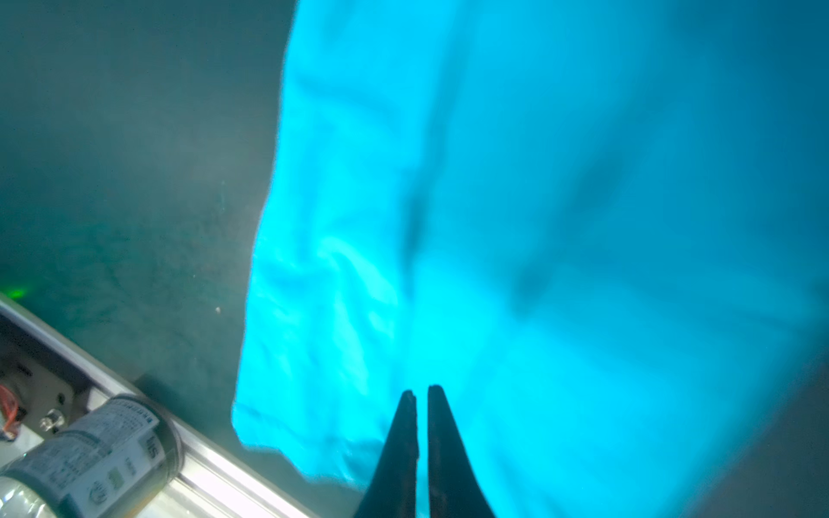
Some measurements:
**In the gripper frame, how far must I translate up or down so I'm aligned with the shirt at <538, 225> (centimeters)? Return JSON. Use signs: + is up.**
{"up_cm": 3.5}

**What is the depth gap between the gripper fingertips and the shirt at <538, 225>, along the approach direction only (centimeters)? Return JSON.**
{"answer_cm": 5.9}

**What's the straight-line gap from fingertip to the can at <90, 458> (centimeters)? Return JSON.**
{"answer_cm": 21.8}

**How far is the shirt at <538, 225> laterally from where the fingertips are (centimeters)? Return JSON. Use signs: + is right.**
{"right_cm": 5.7}

